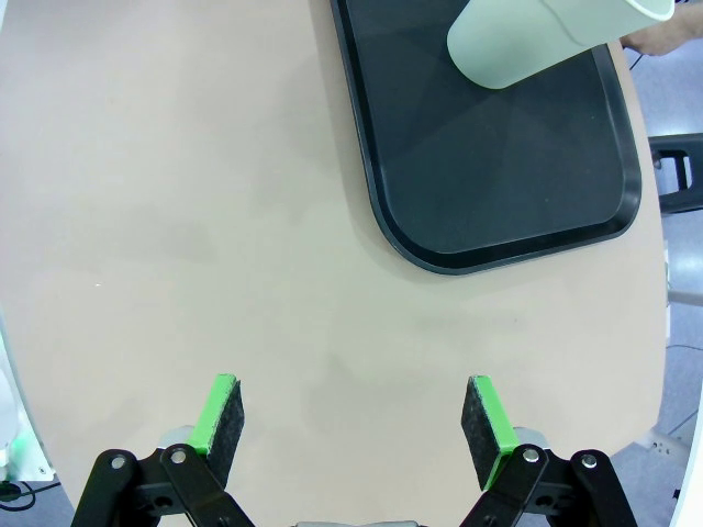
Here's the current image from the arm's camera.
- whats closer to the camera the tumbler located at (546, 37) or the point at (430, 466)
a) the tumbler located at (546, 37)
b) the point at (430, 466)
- a
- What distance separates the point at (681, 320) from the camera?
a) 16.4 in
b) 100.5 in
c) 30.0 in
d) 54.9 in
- d
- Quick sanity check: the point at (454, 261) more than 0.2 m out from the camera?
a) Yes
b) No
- a
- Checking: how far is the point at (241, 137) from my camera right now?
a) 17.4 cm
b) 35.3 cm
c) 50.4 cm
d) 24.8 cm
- d
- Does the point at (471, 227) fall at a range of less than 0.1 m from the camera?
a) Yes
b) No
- b
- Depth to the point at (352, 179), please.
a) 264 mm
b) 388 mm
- a
